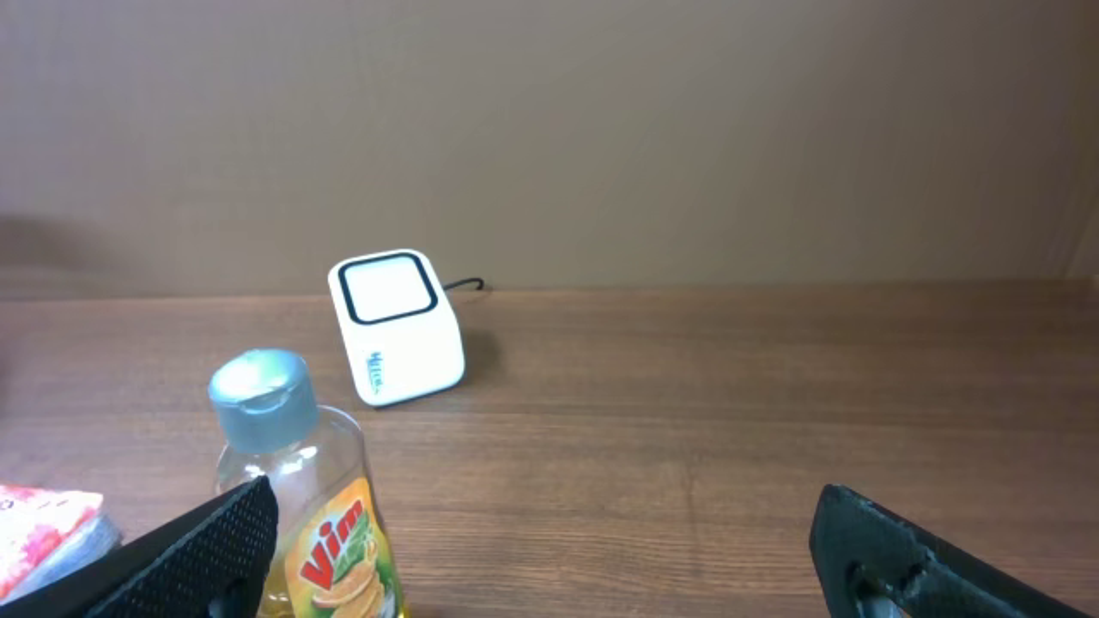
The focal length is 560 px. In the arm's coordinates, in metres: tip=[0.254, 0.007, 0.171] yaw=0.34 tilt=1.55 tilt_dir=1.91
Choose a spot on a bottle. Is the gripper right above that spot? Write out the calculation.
Bottle: pixel (296, 438)
Going straight down, the gripper lands: below the picture
Error right in the picture ≈ -0.087 m
Error up in the picture ≈ 0.082 m
Picture right, in the arm's axes = (cos(yaw), sin(yaw)) = (cos(0.34), sin(0.34)) = (0.943, 0.333)
Picture up, in the arm's axes = (-sin(yaw), cos(yaw)) = (-0.333, 0.943)
Move = error right × picture right + error up × picture up = -0.087 × (0.943, 0.333) + 0.082 × (-0.333, 0.943) = (-0.109, 0.048) m
Goal = tip + move = (0.254, 0.007) + (-0.109, 0.048) = (0.145, 0.055) m
Length of the move = √((-0.109)² + 0.048²) = 0.119 m
Lined up (within 0.02 m)? 0.119 ≥ 0.02, so no
